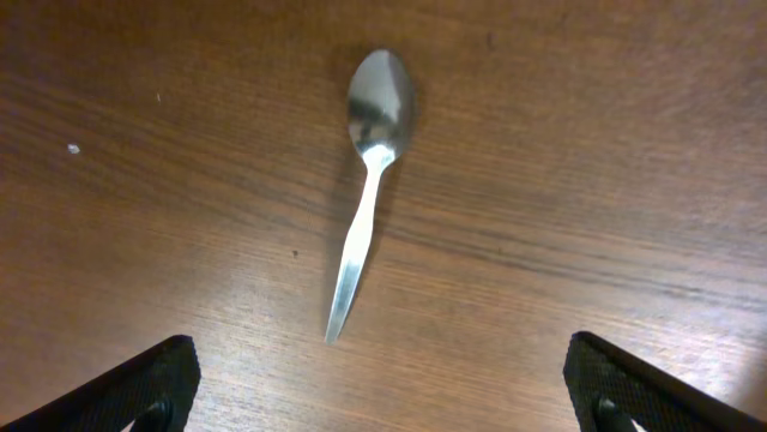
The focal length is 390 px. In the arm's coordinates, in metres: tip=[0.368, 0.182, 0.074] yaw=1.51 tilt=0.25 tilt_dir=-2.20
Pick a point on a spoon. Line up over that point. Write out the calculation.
Spoon: pixel (381, 94)
Where the gripper would land: (421, 237)
Offset right in the image ≈ -0.017 m
Offset up in the image ≈ 0.059 m
Image right, in the arm's axes = (cos(yaw), sin(yaw)) = (cos(1.51), sin(1.51)) = (0.061, 0.998)
Image up, in the arm's axes = (-sin(yaw), cos(yaw)) = (-0.998, 0.061)
Move = offset right × image right + offset up × image up = -0.017 × (0.061, 0.998) + 0.059 × (-0.998, 0.061) = (-0.060, -0.013) m
Target = tip + move = (0.368, 0.182) + (-0.060, -0.013) = (0.308, 0.169) m
Distance to move = √((-0.060)² + (-0.013)²) = 0.061 m
Already lined up (within 0.02 m)? 0.061 ≥ 0.02, so no
